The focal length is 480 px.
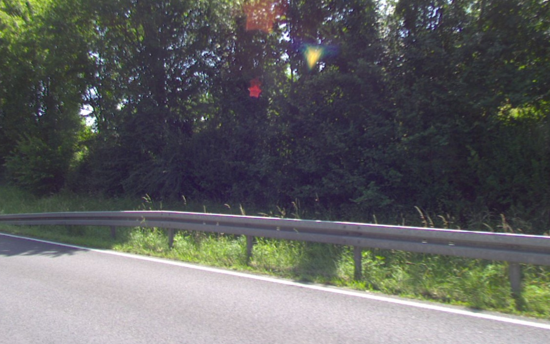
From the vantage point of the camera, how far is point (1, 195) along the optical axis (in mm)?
22960

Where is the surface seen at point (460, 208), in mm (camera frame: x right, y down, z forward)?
(3736, 708, 10072)

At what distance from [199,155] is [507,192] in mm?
8501

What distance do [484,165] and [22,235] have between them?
11155 millimetres

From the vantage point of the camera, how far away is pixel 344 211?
11.3m

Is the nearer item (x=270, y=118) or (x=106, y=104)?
(x=270, y=118)

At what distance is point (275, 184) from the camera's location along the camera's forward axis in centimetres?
1207

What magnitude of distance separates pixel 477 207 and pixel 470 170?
0.80 meters

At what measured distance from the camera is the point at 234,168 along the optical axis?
13.9 metres

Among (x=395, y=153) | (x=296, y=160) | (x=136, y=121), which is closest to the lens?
(x=395, y=153)

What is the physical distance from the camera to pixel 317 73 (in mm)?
12105

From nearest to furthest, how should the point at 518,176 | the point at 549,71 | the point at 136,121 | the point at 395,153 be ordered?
the point at 518,176, the point at 395,153, the point at 549,71, the point at 136,121

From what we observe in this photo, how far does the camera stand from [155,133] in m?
16.4

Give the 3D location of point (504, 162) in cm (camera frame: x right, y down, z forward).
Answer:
(424, -17, 930)

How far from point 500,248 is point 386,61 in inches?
236

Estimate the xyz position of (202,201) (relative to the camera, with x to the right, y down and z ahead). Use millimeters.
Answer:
(-2230, 879, 14790)

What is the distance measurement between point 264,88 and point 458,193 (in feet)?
18.8

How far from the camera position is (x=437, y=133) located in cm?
973

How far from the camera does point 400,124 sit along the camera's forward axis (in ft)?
32.9

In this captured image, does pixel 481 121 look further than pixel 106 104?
No

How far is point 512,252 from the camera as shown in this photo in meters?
5.67

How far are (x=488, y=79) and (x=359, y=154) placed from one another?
2.91 m

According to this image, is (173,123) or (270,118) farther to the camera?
(173,123)
